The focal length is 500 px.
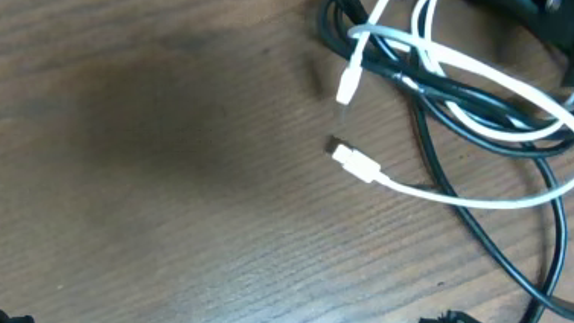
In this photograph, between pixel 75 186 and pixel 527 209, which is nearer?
pixel 75 186

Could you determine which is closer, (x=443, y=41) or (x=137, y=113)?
(x=137, y=113)

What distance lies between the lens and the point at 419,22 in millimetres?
269

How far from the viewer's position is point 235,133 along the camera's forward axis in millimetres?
248

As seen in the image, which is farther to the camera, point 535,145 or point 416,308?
point 535,145

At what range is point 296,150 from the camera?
25.1 centimetres

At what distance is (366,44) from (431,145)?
2.47 inches

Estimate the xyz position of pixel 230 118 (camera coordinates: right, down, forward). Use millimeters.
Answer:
(-29, -22, 249)

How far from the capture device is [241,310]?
23.4cm

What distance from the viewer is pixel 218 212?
0.240m

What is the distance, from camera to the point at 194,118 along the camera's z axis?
0.808 feet

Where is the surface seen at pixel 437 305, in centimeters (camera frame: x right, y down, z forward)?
(7.2, 7.0, 24.7)

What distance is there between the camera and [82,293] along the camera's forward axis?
0.224 m

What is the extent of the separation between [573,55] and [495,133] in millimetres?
44

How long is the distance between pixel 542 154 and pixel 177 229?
0.597 feet

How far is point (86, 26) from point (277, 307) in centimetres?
17.2

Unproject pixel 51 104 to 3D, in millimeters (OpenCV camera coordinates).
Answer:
(-119, -29, 237)

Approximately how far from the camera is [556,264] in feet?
0.839

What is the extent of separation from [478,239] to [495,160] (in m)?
0.042

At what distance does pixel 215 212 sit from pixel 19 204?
96mm

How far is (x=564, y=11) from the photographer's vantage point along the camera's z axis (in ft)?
0.699
